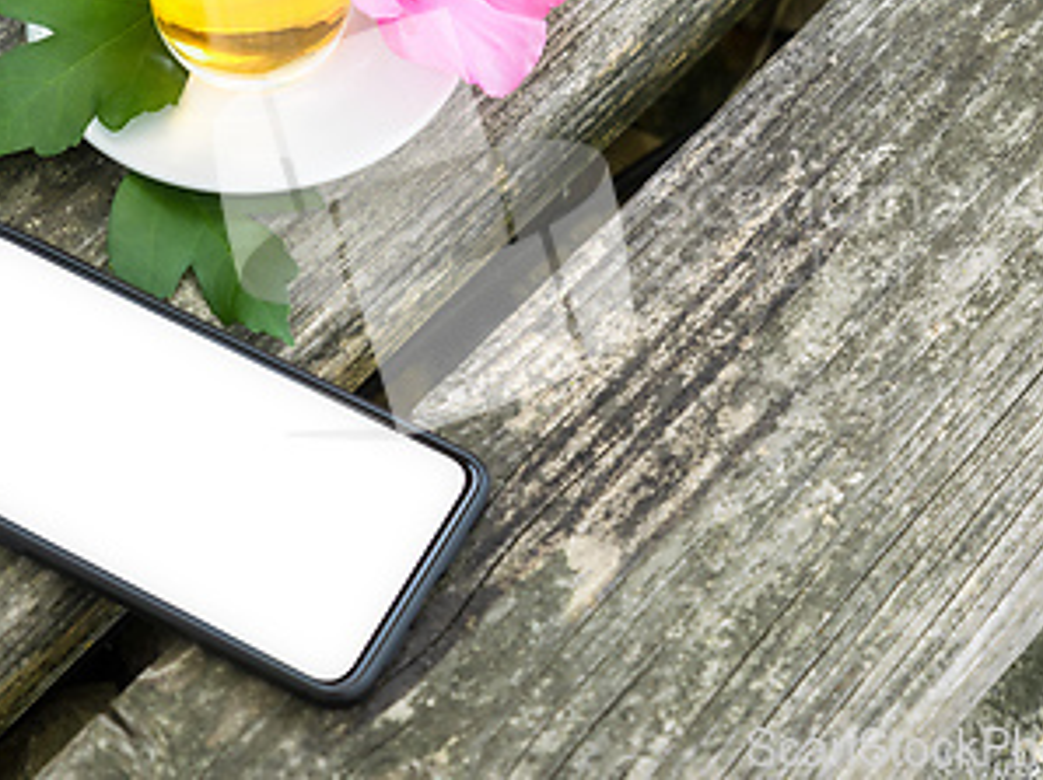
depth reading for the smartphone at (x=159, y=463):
26.5 inches
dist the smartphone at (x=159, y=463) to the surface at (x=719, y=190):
7.1 inches
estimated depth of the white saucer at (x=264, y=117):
28.1 inches
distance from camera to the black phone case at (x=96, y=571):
25.8 inches
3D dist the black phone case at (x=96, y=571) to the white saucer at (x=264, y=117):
5.4 inches
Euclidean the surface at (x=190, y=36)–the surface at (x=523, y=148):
4.1 inches
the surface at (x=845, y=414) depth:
27.6 inches
